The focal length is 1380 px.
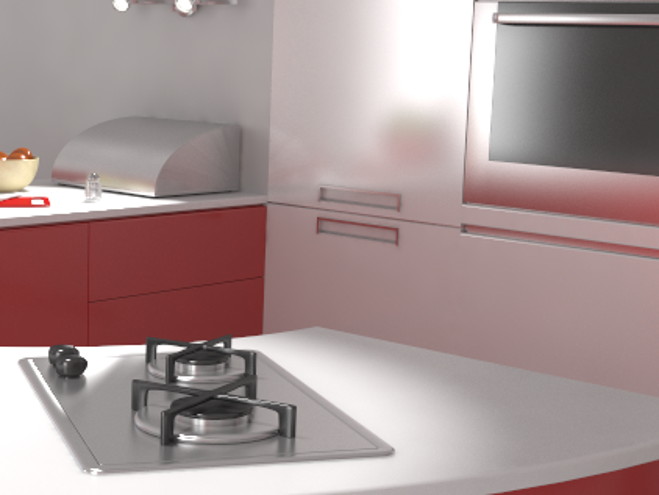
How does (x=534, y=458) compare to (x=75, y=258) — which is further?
(x=75, y=258)

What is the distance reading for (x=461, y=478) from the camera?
1.26m

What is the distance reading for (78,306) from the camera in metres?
3.13

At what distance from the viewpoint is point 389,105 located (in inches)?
130

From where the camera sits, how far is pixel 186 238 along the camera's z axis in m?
3.36

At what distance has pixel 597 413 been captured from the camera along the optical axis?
1.51m

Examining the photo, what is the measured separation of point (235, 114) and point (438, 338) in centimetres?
83

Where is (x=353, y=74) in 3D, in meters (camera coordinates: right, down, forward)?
(0.06, -0.42, 3.36)

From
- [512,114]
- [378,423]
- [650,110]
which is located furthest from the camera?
[512,114]

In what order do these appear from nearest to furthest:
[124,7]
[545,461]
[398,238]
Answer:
[545,461], [398,238], [124,7]

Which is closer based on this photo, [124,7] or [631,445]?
[631,445]

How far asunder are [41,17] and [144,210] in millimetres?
1117

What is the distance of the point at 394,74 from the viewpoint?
3.28 m

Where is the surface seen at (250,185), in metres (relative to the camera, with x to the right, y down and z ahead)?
(-0.21, -0.16, 3.61)

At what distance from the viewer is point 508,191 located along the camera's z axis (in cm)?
311

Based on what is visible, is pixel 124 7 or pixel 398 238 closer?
pixel 398 238

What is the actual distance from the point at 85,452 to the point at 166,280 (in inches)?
81.9

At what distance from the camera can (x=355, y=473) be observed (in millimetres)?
1252

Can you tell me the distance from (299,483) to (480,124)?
2.02 m

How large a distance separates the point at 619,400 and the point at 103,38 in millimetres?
2661

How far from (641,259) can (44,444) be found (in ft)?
6.13

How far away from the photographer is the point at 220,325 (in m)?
3.50

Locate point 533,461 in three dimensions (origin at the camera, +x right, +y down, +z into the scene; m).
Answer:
(0.19, 0.20, 1.32)
